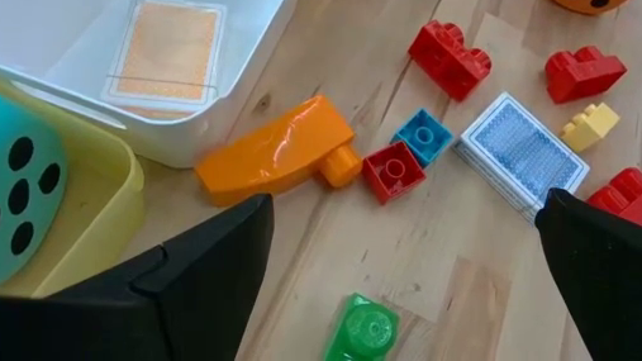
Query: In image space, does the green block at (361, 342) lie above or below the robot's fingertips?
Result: below
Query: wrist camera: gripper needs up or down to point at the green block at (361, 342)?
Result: down
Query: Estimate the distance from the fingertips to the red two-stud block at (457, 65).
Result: 23.3 cm
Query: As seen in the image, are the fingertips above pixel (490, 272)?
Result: yes
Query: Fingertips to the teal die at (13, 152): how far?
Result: 19.5 cm
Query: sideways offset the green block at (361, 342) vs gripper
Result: left: 1.5 cm
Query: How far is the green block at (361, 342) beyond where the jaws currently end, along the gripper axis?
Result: 6.8 cm
